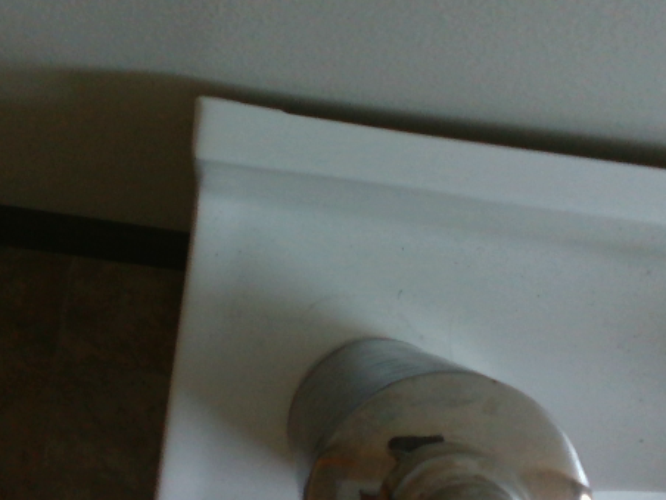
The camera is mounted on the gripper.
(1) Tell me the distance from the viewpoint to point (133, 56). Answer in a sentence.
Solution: Along the camera's viewing axis, point (133, 56) is 27.8 centimeters out.
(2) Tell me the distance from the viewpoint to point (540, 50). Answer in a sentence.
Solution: Along the camera's viewing axis, point (540, 50) is 22.9 centimeters out.
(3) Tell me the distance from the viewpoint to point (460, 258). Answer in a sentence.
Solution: Along the camera's viewing axis, point (460, 258) is 35.4 centimeters out.
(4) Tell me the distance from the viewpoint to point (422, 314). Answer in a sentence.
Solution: Along the camera's viewing axis, point (422, 314) is 35.2 centimeters out.
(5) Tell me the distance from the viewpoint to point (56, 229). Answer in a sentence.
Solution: Along the camera's viewing axis, point (56, 229) is 115.0 centimeters out.
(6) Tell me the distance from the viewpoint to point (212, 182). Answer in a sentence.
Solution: Along the camera's viewing axis, point (212, 182) is 32.4 centimeters out.
